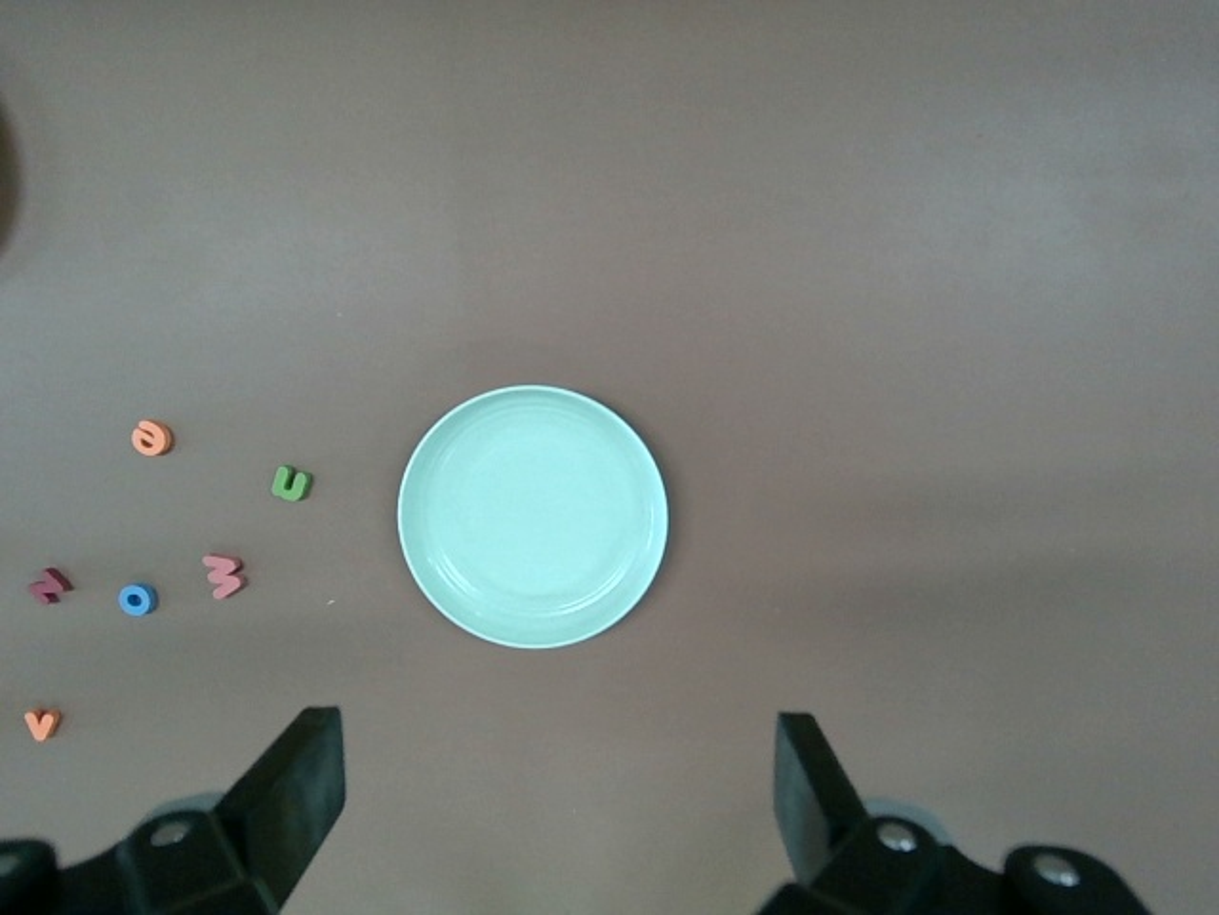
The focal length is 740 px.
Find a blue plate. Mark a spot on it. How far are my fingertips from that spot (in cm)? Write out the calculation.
Where the fingertips would meet: pixel (565, 729), depth ≈ 16.4 cm
Blue plate: pixel (530, 500), depth ≈ 56.1 cm
Forward = object depth - fingertip depth = 56.1 - 16.4 = 39.7 cm
Right of the fingertips ≈ -5.3 cm
Down from the fingertips ≈ -2.9 cm
Total distance = sqrt(forward^2 + right^2 + down^2) = sqrt(39.7^2 + (-5.3)^2 + (-2.9)^2) = 40.2 cm
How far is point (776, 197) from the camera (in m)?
0.526
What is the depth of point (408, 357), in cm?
55.0
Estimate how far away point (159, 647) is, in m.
0.591
